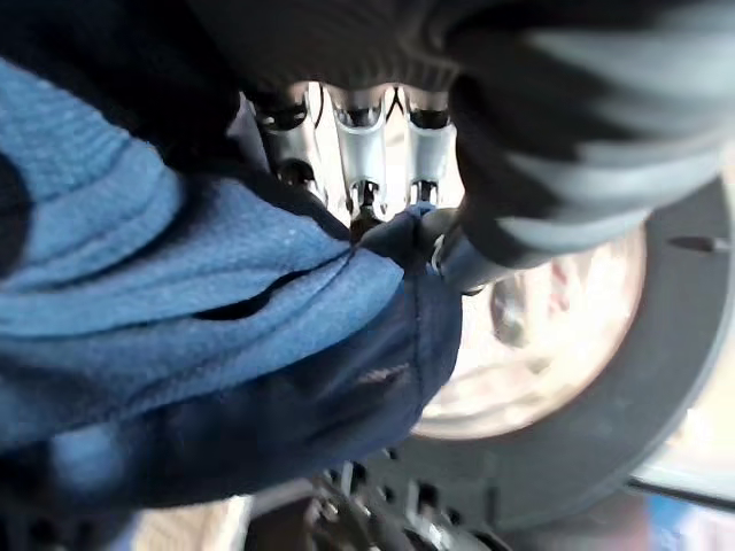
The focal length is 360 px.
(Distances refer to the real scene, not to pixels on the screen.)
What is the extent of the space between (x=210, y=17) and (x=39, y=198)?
4.4 centimetres

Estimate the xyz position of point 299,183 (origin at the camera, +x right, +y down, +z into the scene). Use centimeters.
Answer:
(-2.7, -4.1, 13.0)

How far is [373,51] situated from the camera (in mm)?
62

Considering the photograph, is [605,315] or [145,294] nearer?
[145,294]

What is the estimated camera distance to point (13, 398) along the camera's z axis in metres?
0.066

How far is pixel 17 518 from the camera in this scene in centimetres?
8.7

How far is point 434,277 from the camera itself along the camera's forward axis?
0.111 meters

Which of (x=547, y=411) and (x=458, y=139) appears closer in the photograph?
(x=458, y=139)

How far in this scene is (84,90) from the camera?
0.065 m

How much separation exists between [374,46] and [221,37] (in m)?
0.031

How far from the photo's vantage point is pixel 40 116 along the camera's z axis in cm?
5.8

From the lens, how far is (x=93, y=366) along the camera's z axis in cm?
7.0

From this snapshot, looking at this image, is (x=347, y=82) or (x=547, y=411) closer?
(x=347, y=82)

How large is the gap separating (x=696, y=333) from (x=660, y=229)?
0.231ft

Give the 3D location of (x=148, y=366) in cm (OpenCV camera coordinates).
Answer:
(-4.6, 1.4, 7.3)

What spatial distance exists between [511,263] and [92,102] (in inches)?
3.44

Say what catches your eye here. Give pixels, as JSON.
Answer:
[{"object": "blue cloth", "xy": [173, 300]}]

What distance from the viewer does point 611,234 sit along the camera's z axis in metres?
0.066
